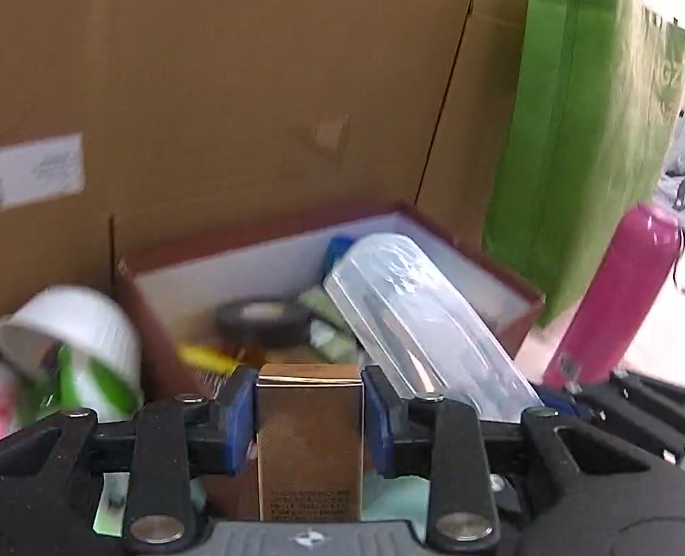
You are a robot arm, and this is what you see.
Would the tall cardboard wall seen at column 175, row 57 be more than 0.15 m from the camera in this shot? yes
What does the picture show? A black gripper holds a small brown-gold box in front of an open box of assorted items, with cardboard behind and a green bag and a pink bottle to the right.
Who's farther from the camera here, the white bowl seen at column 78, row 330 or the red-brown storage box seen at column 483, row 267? the red-brown storage box
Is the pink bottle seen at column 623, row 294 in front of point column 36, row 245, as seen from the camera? no
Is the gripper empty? No
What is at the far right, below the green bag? A pink bottle
